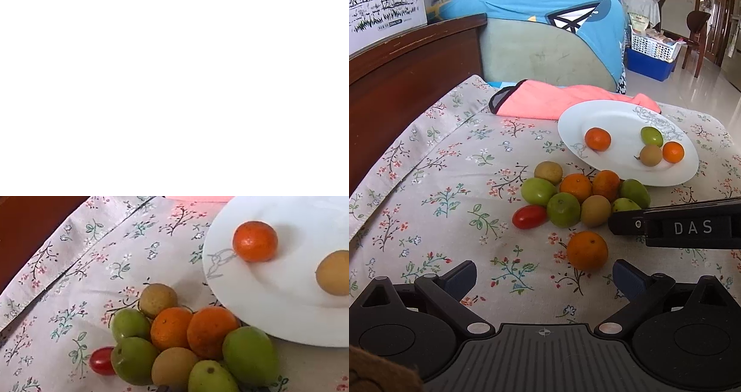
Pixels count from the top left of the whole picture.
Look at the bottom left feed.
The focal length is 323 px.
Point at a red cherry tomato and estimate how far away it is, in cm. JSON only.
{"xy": [101, 361], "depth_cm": 21.4}
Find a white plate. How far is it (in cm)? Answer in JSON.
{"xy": [302, 321], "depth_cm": 17.7}
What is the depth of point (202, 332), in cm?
18.3
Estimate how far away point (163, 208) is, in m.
0.357
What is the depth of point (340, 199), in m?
0.242
